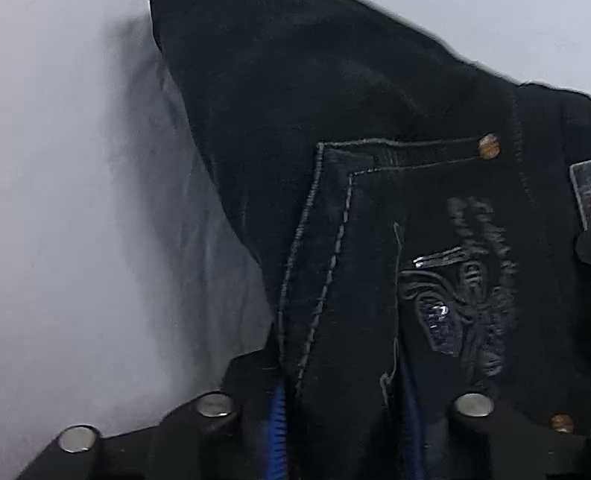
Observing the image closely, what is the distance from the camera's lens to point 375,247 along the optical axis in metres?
0.101

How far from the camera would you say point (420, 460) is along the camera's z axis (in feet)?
0.229

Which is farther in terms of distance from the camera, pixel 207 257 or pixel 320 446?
pixel 207 257

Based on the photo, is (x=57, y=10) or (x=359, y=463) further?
(x=57, y=10)

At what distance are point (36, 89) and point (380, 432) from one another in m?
0.132

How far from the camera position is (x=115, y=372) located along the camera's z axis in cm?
11.3

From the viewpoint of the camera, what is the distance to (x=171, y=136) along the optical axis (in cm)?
13.9

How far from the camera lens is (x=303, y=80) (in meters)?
0.111

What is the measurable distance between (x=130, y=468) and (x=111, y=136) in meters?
0.096

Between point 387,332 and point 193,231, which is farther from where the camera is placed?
point 193,231

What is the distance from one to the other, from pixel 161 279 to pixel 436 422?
0.275 feet

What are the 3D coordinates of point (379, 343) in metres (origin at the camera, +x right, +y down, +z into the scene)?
(0.017, 0.022, 0.094)

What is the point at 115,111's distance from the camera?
13.1cm

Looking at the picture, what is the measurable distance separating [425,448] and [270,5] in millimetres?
115

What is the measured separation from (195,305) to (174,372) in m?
0.021

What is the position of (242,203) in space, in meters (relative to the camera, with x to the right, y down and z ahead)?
(-0.013, -0.008, 0.108)

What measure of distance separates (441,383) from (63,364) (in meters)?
0.092

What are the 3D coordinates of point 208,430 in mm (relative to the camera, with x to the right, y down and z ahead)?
(-16, 34, 75)

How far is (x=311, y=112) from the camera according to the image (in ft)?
0.352

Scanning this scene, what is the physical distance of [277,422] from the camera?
3.26 inches

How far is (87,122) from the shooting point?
0.126m
